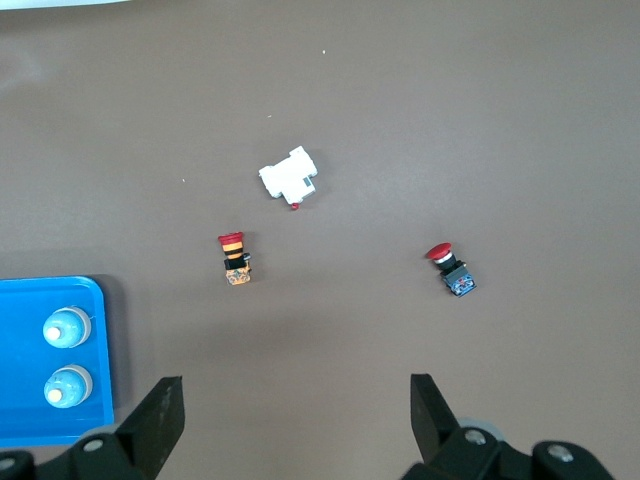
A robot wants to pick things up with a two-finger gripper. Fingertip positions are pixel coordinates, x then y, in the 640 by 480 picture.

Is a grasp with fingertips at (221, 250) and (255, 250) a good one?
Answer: Yes

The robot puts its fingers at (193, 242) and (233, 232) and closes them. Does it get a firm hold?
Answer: No

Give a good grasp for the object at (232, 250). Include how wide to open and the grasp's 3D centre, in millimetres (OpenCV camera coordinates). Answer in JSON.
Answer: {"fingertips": [[221, 260], [256, 254]], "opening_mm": 56, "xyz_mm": [-128, 25, 599]}

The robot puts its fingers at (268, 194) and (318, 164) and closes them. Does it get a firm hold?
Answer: Yes

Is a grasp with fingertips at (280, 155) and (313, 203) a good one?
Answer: Yes

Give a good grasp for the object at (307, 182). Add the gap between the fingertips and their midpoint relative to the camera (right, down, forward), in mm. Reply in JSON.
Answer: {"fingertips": [[274, 202], [316, 159]], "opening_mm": 90, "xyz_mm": [-41, -92, 590]}

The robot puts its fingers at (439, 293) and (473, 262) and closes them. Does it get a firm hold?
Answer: Yes

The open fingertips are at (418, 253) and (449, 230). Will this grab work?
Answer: No

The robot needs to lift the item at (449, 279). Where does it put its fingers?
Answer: [[433, 278], [466, 258]]

